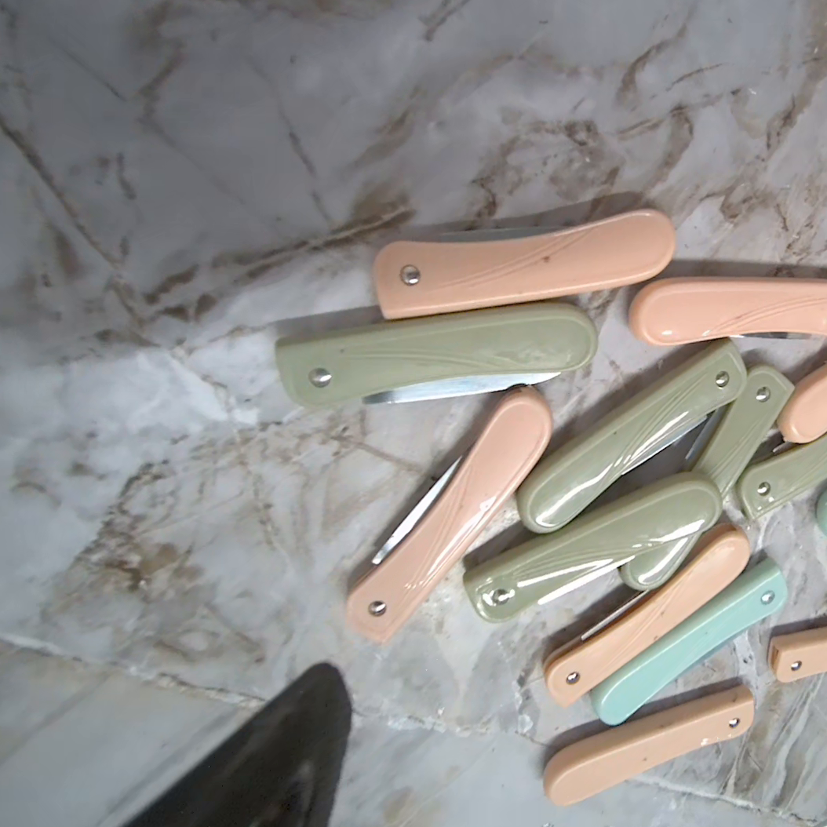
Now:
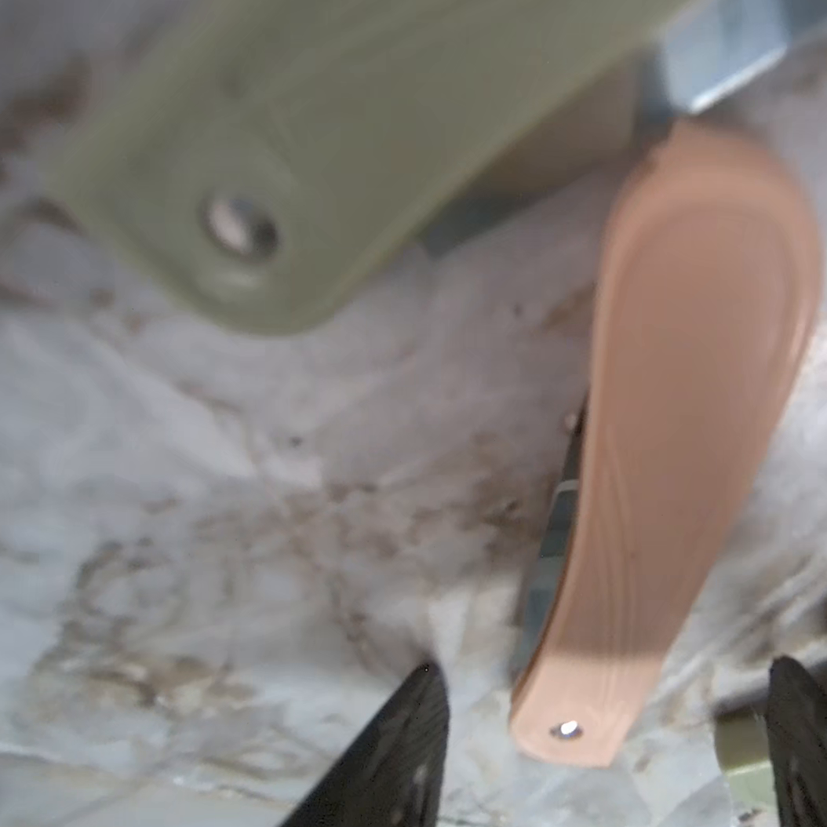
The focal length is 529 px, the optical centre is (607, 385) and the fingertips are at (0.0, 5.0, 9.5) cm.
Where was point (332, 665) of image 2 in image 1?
[249, 545]
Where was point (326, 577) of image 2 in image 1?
[252, 479]
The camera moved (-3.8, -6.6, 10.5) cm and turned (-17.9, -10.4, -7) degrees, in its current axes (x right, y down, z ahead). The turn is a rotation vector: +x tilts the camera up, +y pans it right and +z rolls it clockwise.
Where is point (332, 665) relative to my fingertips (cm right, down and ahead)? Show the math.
Match in image 1: (249, 545)
Lens distortion: small
Corrected for the turn = (249, 545) rotated by (17.9, 10.4, 7) degrees = (378, 335)
Disparity in y = 335 - 665 = -330 px
Pixels from centre = 335 - 385 = -50 px
Depth = (focal length * move down - pixels from centre * move ahead) / disparity = (529 * (-6.6) - (-50) * 10.5) / (-330) = (-3491.4 - (-525)) / (-330) = -2966.4 / (-330) = 9.0 cm
Right of the camera: about -4.7 cm
Down from the camera: about 4.4 cm
From the fingertips = (right, down, depth) - fingertips = (-4.7, 4.4, 9.0) - (0.0, 5.0, 9.5) = (-4.7, -0.6, -0.5) cm
If I closed now, would that point be between the fingertips? maybe
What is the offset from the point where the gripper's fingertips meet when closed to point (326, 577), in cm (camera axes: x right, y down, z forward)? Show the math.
Match in image 1: (252, 479)
Lens distortion: small
Corrected for the turn = (252, 479) rotated by (17.9, 10.4, 7) degrees = (378, 277)
Disparity in y = 277 - 577 = -300 px
Pixels from centre = 277 - 385 = -108 px
Depth = (focal length * move down - pixels from centre * move ahead) / disparity = (529 * (-6.6) - (-108) * 10.5) / (-300) = (-3491.4 - (-1134)) / (-300) = -2357.4 / (-300) = 7.9 cm
Right of the camera: about -4.2 cm
Down from the camera: about 2.7 cm
From the fingertips = (right, down, depth) - fingertips = (-4.2, 2.7, 7.9) - (0.0, 5.0, 9.5) = (-4.2, -2.3, -1.6) cm
If I closed now, would that point be between the fingertips? no
